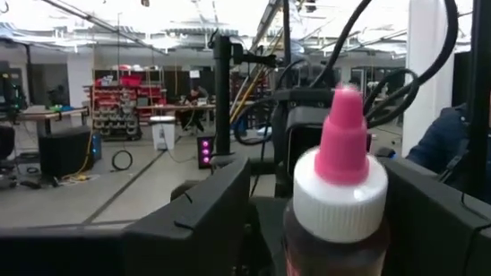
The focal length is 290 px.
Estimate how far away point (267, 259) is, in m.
0.153
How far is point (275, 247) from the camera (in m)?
0.151
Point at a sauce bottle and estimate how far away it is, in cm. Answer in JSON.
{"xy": [335, 227], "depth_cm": 7.6}
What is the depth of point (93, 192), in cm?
320.6
